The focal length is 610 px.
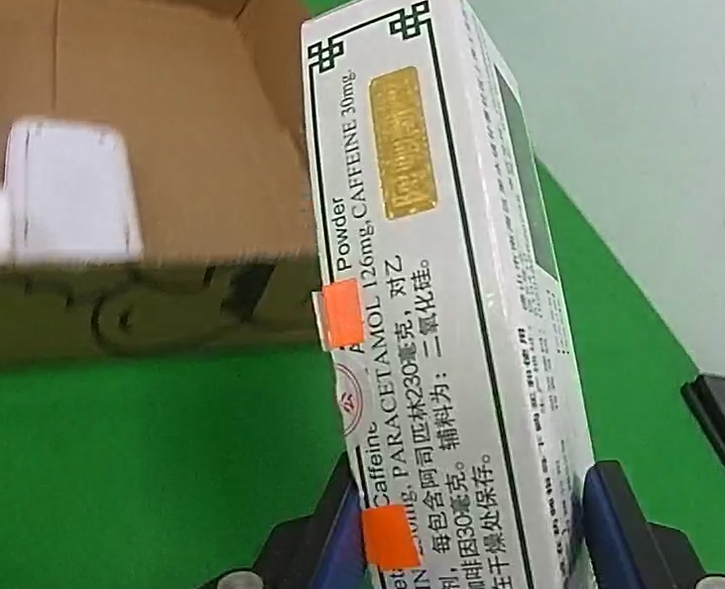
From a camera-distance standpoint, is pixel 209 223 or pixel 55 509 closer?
pixel 55 509

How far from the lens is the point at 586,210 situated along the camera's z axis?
732 millimetres

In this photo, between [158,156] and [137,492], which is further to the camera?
[158,156]

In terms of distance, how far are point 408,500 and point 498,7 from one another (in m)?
0.898

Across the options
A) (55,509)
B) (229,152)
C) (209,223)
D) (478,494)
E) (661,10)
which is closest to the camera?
(478,494)

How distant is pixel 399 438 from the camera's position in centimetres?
10.3

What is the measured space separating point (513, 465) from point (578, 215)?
2.108ft

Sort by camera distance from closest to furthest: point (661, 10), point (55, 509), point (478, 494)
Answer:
point (478, 494), point (55, 509), point (661, 10)

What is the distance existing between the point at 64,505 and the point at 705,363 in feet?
2.130

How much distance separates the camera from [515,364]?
0.095 meters

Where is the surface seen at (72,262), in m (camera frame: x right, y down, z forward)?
(-0.092, -0.010, 0.178)

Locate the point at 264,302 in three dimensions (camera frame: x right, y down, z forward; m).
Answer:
(-0.040, 0.003, 0.248)

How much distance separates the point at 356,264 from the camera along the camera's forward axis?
0.111m

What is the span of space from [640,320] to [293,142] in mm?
393

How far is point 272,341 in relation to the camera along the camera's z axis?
279 mm

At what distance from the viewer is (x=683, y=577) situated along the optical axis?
2.83 inches

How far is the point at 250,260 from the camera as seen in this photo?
0.722 feet

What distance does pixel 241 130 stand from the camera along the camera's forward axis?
1.281ft

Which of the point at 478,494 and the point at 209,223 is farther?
the point at 209,223

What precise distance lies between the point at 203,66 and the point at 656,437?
1.478 feet

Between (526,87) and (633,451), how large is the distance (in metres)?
0.574

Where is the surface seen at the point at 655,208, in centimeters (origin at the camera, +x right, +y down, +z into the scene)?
(34.3, -10.5, 65.9)

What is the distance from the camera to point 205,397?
0.248 metres
